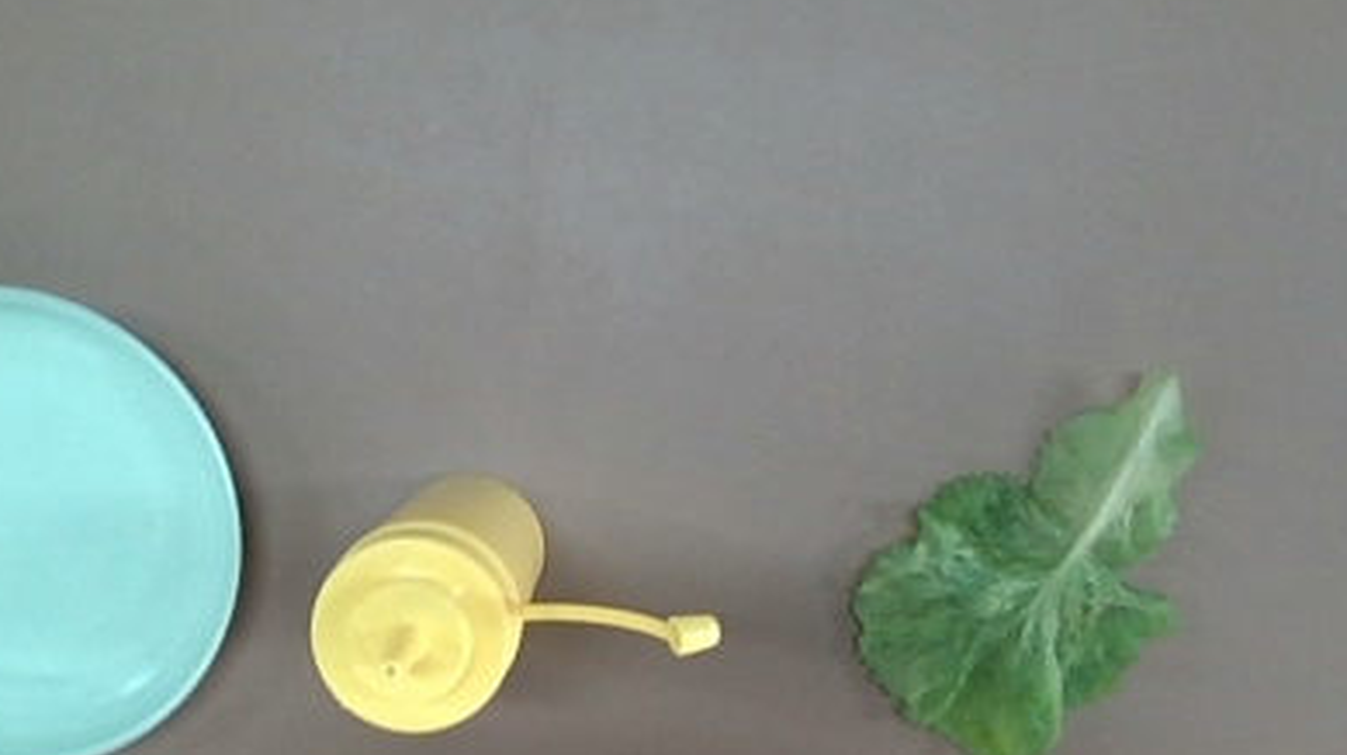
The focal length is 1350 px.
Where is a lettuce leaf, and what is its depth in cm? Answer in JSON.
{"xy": [1005, 621], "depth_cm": 55.0}
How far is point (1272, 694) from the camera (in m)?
0.571
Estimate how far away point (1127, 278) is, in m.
0.542
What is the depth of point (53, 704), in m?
0.572
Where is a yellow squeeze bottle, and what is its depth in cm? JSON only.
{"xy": [420, 621], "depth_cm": 39.5}
